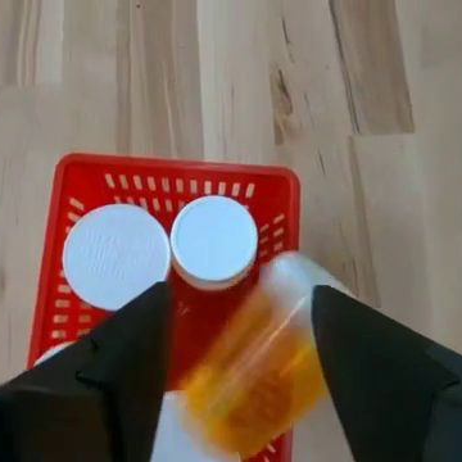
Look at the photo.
If the two vertical halves of the frame changed places, would the white cap at 118,250 be found to the right of the centre line? Answer: yes
If you swept your gaze across the photo from one side edge to the other, which edge, left or right, should you start from to reach the white cap at 118,250 as late as possible? Answer: right
